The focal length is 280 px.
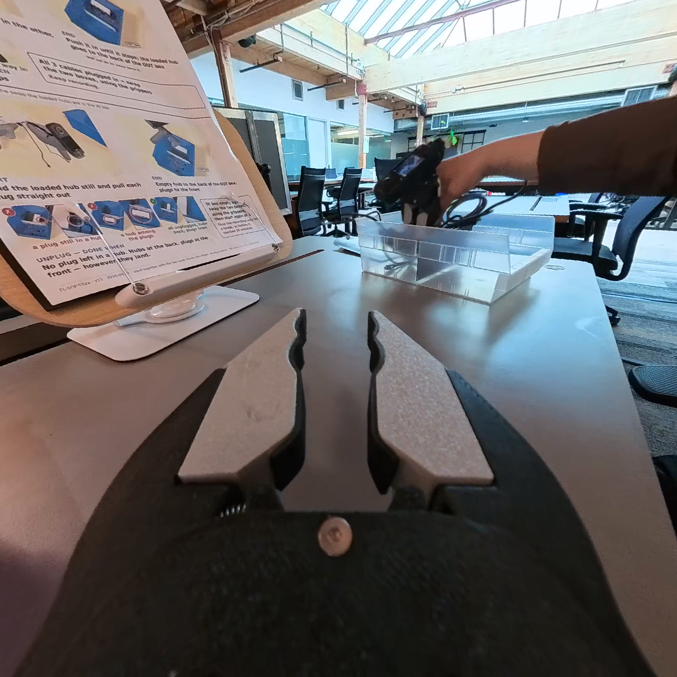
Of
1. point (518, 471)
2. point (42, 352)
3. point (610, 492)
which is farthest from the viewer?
point (42, 352)

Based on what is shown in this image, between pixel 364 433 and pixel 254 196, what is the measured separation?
1.229ft

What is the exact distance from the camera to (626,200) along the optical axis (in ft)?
12.154

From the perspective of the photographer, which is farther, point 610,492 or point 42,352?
point 42,352

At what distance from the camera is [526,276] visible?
1.461 ft

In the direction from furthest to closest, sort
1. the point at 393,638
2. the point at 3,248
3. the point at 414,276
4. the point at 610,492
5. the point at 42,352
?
1. the point at 414,276
2. the point at 42,352
3. the point at 3,248
4. the point at 610,492
5. the point at 393,638

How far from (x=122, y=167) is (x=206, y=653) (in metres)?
0.395

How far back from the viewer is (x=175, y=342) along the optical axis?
0.360 metres

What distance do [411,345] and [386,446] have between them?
46 millimetres

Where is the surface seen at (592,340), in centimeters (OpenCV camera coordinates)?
(29.8, 0.3, 33.4)

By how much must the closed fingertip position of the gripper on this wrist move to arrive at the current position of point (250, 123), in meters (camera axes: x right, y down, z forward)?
(-0.266, -0.637, 0.708)

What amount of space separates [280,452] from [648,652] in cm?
18.5

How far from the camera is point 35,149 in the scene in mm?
246

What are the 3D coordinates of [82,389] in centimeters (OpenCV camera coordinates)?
(-25.7, 5.1, 28.6)

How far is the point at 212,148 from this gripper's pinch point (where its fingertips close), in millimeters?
376

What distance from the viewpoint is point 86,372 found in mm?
311

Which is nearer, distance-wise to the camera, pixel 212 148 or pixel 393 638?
pixel 393 638

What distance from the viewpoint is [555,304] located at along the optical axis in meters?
0.426

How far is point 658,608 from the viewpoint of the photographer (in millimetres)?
131

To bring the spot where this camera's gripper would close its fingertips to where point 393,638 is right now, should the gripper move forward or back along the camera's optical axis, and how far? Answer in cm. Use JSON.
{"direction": "back", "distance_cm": 11.3}

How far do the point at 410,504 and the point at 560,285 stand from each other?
1.905ft

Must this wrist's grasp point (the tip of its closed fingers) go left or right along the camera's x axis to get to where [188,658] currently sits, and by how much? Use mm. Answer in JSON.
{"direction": "left", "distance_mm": 20}

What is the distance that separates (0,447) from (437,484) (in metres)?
0.335

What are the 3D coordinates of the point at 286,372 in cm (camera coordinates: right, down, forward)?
(-1.7, 1.1, 9.2)

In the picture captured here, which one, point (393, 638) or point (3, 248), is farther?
point (3, 248)

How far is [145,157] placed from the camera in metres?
0.315

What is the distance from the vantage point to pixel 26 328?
0.412 meters
